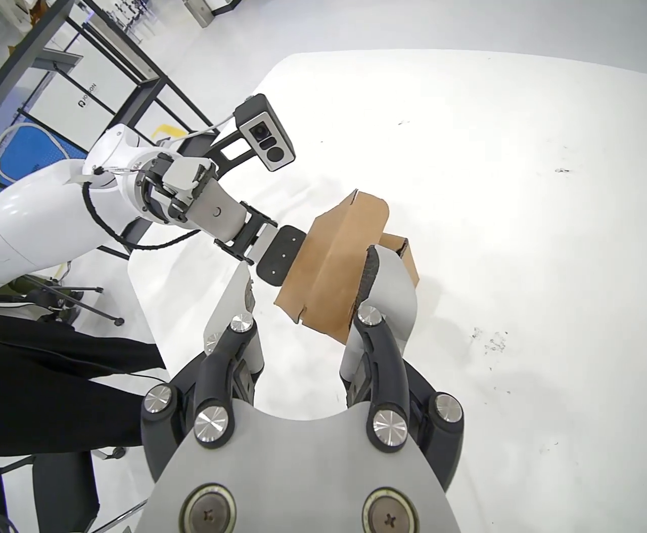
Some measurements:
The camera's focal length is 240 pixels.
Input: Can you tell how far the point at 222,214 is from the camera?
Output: Approximately 8.3 in
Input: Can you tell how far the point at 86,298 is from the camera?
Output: Approximately 79.4 in
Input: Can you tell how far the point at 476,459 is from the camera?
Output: Approximately 6.4 in
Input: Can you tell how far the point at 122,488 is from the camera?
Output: Approximately 44.0 in
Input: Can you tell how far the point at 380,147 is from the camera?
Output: Approximately 12.0 in
